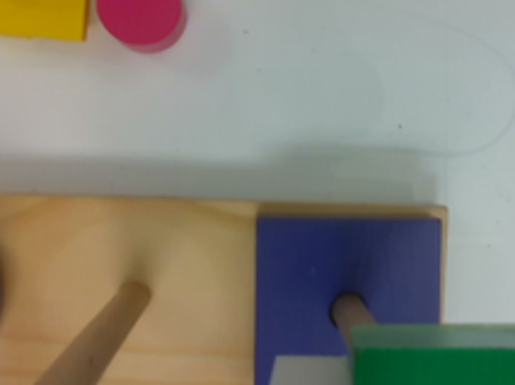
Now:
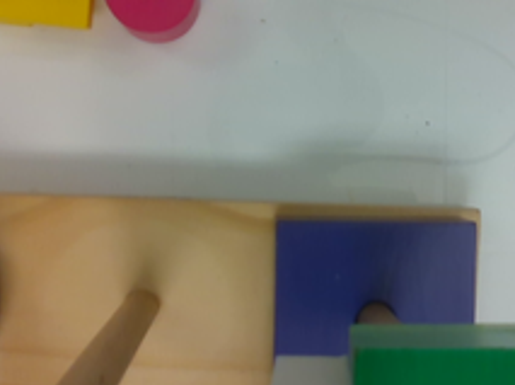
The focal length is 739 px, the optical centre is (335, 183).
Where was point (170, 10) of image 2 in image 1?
[158, 24]
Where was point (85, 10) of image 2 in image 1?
[80, 24]
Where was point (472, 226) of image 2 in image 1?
[437, 222]
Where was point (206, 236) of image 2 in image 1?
[193, 232]
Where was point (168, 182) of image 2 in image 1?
[158, 182]
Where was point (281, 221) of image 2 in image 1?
[262, 218]
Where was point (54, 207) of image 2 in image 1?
[52, 205]
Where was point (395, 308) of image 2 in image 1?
[366, 299]
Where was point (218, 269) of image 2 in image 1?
[204, 263]
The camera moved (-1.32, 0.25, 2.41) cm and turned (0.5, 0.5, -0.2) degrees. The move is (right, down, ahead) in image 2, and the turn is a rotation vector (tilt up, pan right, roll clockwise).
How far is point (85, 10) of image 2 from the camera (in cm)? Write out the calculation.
In image 1: (80, 24)
Lens distortion: small
Without the rotation = (80, 24) rotated by (-0.5, -0.5, 0.2) degrees = (74, 29)
Disparity in y = 29 - 10 = 19 px
Pixels from centre = 29 - 183 = -154 px
Depth = (focal length * move down - pixels from centre * move ahead) / disparity = (739 * 0.25 - (-154) * 2.41) / 19 = (184.75 - (-371.14)) / 19 = 555.89 / 19 = 29.3 cm
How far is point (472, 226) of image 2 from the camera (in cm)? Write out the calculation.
In image 1: (437, 222)
Lens distortion: small
Without the rotation = (437, 222) rotated by (-0.5, -0.5, 0.2) degrees = (430, 229)
Disparity in x = 430 - 472 = -42 px
Pixels from centre = 430 - 335 = 95 px
Depth = (focal length * move right - pixels from centre * move ahead) / disparity = (739 * (-1.32) - 95 * 2.41) / (-42) = (-975.48 - 228.95) / (-42) = -1204.43 / (-42) = 28.7 cm
